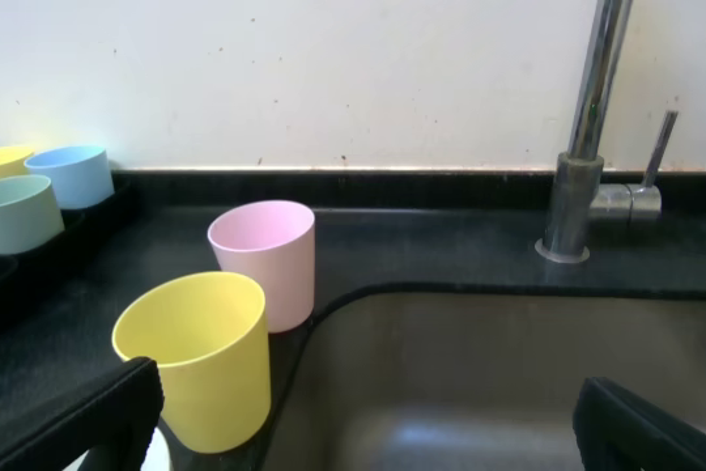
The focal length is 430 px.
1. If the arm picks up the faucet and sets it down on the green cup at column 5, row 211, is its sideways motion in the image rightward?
no
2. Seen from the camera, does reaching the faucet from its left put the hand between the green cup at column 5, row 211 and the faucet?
yes
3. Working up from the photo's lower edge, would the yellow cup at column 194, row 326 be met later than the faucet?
no
